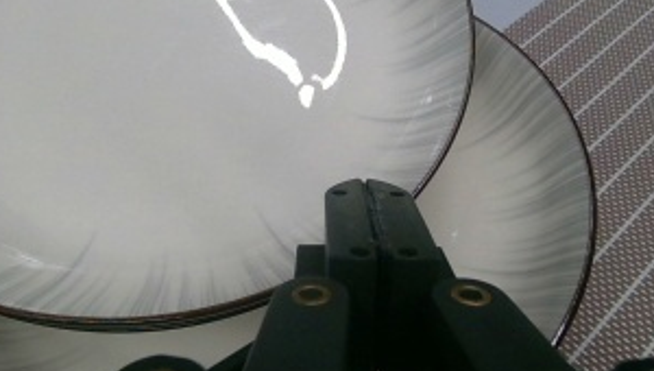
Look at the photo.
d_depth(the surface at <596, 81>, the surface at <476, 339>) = 13.0 centimeters
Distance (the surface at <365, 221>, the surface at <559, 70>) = 14.6 centimeters
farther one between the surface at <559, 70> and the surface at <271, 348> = The surface at <559, 70>
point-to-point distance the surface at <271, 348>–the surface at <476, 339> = 2.7 centimeters
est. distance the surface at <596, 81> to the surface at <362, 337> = 16.5 centimeters
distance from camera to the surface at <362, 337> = 7.8 centimeters
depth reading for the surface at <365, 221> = 9.1 centimeters
